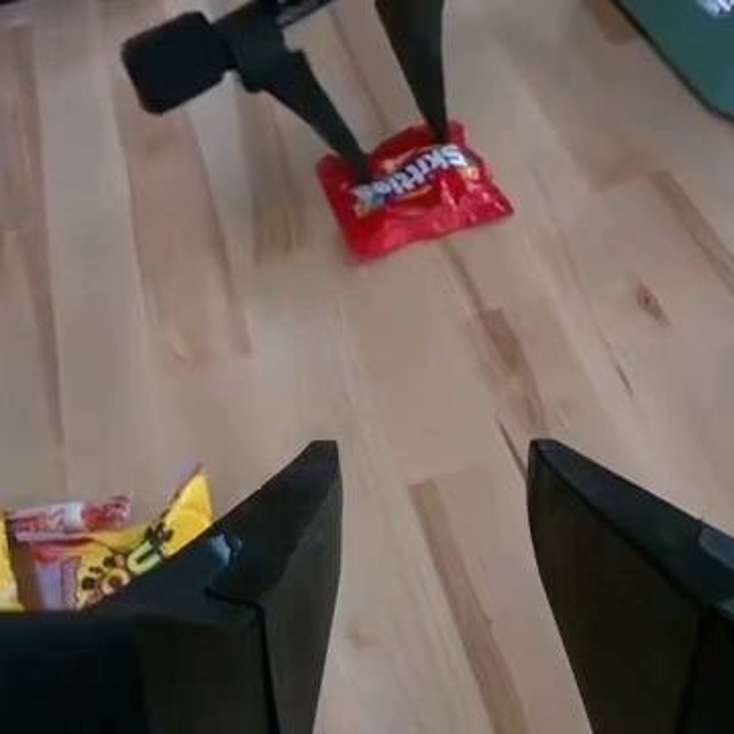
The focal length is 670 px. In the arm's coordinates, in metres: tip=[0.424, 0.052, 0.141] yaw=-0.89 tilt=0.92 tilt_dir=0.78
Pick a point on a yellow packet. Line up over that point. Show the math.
Yellow packet: pixel (90, 563)
Going straight down, the gripper lands at: (469, 633)
Error right in the image: about -0.129 m
Error up in the image: about 0.019 m
Image right, in the arm's axes = (cos(yaw), sin(yaw)) = (cos(-0.89), sin(-0.89)) = (0.629, -0.777)
Image up, in the arm's axes = (-sin(yaw), cos(yaw)) = (0.777, 0.629)
Move = error right * image right + error up * image up = -0.129 * (0.629, -0.777) + 0.019 * (0.777, 0.629) = (-0.066, 0.112) m
Goal = tip + move = (0.424, 0.052) + (-0.066, 0.112) = (0.358, 0.164) m
Distance to move = sqrt((-0.066)^2 + 0.112^2) = 0.130 m
Lined up before moving (within 0.02 m)? 0.130 >= 0.02, so no
